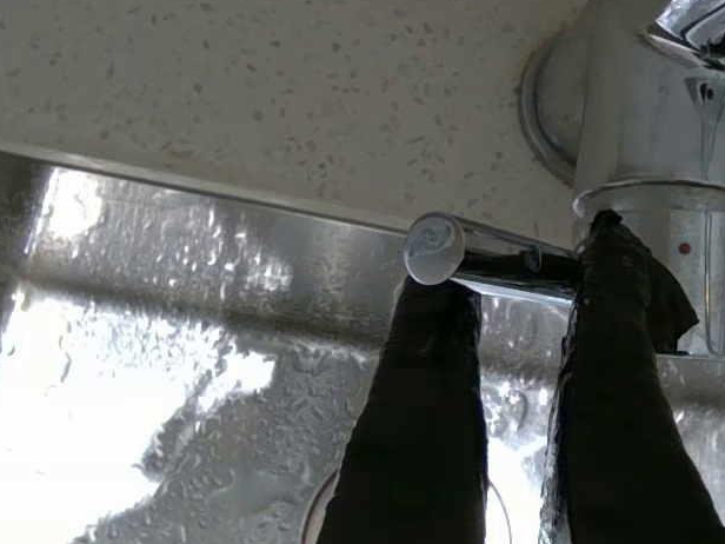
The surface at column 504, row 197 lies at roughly 8.8 inches from the camera.
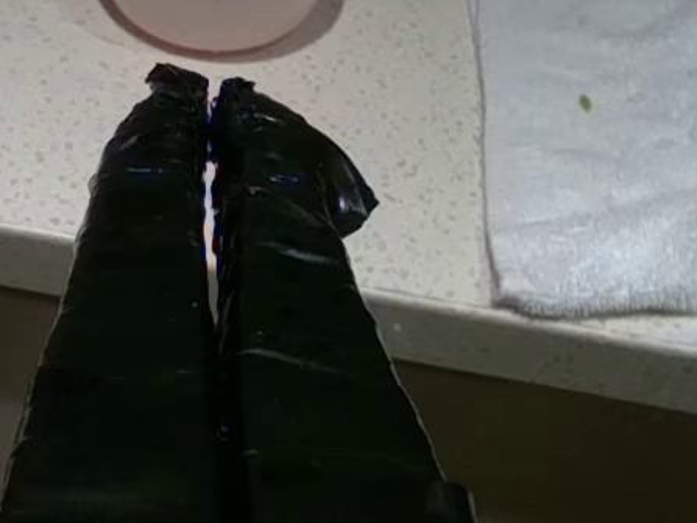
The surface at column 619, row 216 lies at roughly 16.7 inches from the camera.
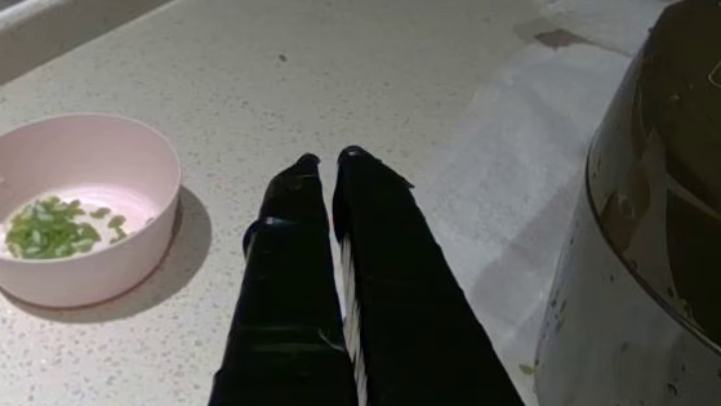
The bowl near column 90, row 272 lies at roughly 14.9 inches from the camera.
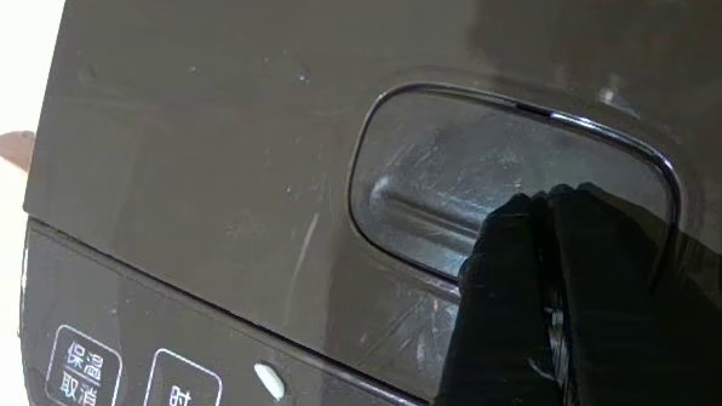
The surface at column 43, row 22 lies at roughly 19.4 inches from the camera.
